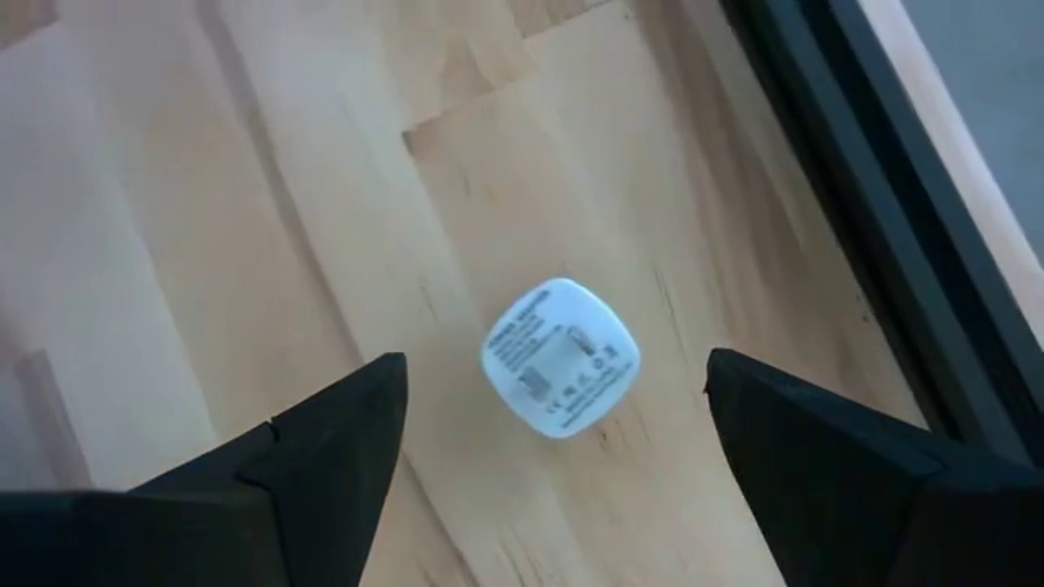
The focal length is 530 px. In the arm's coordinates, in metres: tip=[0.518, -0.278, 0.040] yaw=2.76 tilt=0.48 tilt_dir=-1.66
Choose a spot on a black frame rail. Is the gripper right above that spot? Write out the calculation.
Black frame rail: at (883, 212)
Spot straight below the gripper: (571, 377)
Error right in the picture ~ 0.073 m
Error up in the picture ~ 0.038 m
Picture right, in the arm's axes = (cos(yaw), sin(yaw)) = (cos(2.76), sin(2.76)) = (-0.928, 0.372)
Picture up, in the arm's axes = (-sin(yaw), cos(yaw)) = (-0.372, -0.928)
Move = error right * picture right + error up * picture up = 0.073 * (-0.928, 0.372) + 0.038 * (-0.372, -0.928) = (-0.082, -0.008) m
Goal = tip + move = (0.518, -0.278) + (-0.082, -0.008) = (0.436, -0.286) m
Distance to move = sqrt((-0.082)**2 + (-0.008)**2) = 0.082 m
Lined up (within 0.02 m)? 0.082 >= 0.02, so no
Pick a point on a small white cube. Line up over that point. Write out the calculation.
Small white cube: at (560, 359)
Spot straight below the gripper: (571, 377)
Error right in the picture ~ -0.002 m
Error up in the picture ~ 0.003 m
Picture right, in the arm's axes = (cos(yaw), sin(yaw)) = (cos(2.76), sin(2.76)) = (-0.928, 0.372)
Picture up, in the arm's axes = (-sin(yaw), cos(yaw)) = (-0.372, -0.928)
Move = error right * picture right + error up * picture up = -0.002 * (-0.928, 0.372) + 0.003 * (-0.372, -0.928) = (0.001, -0.004) m
Goal = tip + move = (0.518, -0.278) + (0.001, -0.004) = (0.519, -0.282) m
Distance to move = sqrt(0.001**2 + (-0.004)**2) = 0.004 m
Lined up before moving (within 0.02 m)? 0.004 < 0.02, so yes
